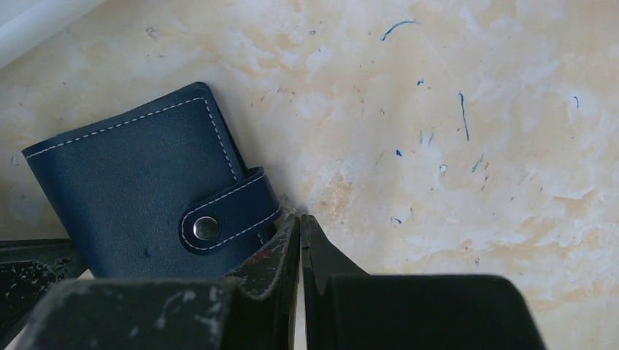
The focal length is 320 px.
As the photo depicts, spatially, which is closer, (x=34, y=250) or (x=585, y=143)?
(x=34, y=250)

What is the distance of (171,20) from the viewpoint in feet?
0.433

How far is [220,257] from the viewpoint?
130 mm

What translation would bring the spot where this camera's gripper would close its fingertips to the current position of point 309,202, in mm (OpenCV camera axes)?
(4, -8, 3)

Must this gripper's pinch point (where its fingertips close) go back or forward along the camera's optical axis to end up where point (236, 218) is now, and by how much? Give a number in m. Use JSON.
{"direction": "back", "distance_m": 0.023}

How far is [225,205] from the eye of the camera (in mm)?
124

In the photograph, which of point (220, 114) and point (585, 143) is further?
point (585, 143)

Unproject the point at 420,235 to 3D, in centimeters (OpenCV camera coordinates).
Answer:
(5.7, 3.1, 16.4)

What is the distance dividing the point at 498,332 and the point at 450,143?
0.470 ft

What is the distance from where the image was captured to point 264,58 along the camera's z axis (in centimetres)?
14.0

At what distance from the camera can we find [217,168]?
0.412 feet

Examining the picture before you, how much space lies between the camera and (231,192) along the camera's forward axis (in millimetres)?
125

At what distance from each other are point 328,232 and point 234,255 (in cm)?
4.8

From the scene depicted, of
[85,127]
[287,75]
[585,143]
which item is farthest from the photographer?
[585,143]

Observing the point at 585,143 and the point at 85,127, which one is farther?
the point at 585,143

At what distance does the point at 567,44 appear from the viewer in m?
0.162

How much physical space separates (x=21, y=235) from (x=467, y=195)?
210 mm

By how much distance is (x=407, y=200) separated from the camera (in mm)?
160

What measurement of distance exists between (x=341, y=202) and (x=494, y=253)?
9.3 centimetres

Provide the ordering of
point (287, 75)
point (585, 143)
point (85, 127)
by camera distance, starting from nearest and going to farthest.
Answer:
point (85, 127)
point (287, 75)
point (585, 143)

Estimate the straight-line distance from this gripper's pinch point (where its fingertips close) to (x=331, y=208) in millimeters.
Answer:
16

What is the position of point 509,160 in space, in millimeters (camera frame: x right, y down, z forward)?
(106, -9, 166)

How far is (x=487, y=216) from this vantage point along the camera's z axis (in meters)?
0.169

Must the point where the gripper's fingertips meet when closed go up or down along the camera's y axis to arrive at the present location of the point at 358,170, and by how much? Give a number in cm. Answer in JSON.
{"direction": "up", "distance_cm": 2.4}

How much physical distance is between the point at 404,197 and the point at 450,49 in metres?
0.076

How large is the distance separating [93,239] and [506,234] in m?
0.199

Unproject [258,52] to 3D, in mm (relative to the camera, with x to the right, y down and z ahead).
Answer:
(-23, -55, 139)
